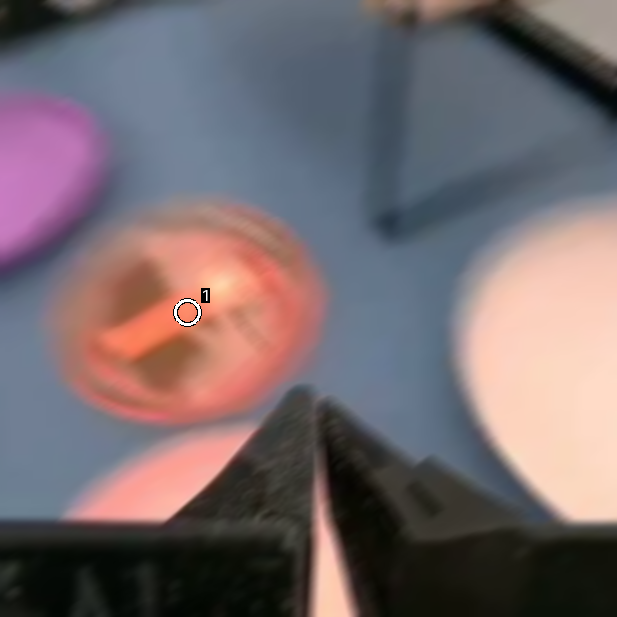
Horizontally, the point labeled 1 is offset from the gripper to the left.
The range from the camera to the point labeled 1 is 330 millimetres.
